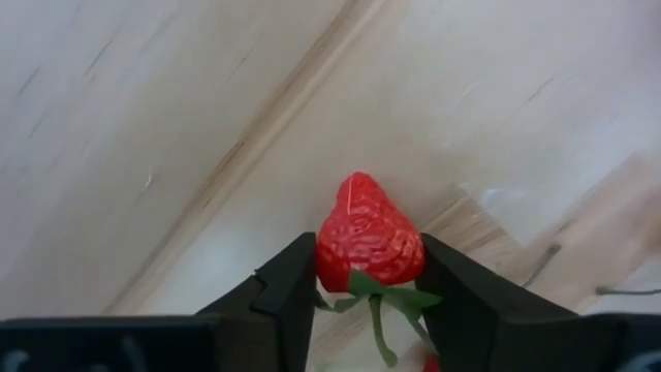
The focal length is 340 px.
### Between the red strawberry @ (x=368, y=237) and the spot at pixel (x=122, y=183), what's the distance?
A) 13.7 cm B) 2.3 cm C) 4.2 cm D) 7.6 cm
D

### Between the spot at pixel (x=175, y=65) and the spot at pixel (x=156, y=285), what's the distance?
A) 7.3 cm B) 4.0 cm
A

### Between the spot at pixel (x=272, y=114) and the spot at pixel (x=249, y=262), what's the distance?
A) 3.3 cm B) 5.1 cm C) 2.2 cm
B

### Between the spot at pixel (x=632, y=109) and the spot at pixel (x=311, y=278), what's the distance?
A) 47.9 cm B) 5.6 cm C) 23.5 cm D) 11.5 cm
D

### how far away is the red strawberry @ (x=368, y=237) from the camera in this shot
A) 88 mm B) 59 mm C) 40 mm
A

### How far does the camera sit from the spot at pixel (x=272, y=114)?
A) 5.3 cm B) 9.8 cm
B

